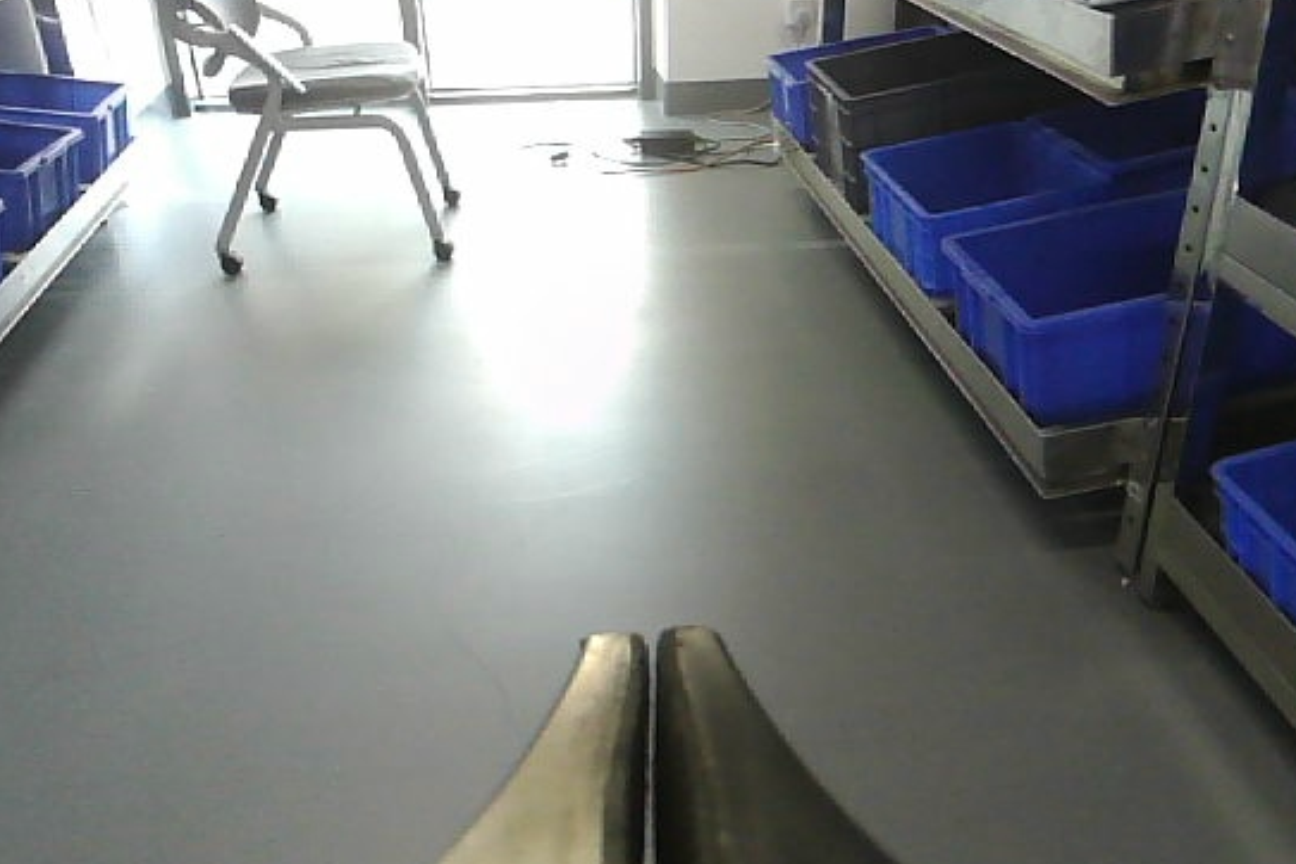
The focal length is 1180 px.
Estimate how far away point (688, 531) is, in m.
1.862
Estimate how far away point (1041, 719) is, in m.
1.458
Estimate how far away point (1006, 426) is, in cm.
174.9
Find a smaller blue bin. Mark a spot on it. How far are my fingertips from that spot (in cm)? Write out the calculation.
Where the fingertips would meet: at (644, 716), depth ≈ 12.0 cm
Smaller blue bin: at (970, 180), depth ≈ 235.9 cm
Forward = object depth − fingertip depth = 235.9 − 12.0 = 223.9 cm
Right of the fingertips ≈ 64.9 cm
Down from the fingertips ≈ -51.2 cm
Total distance = √(forward² + right² + down²) = √(223.9² + 64.9² + (-51.2)²) = 238.7 cm
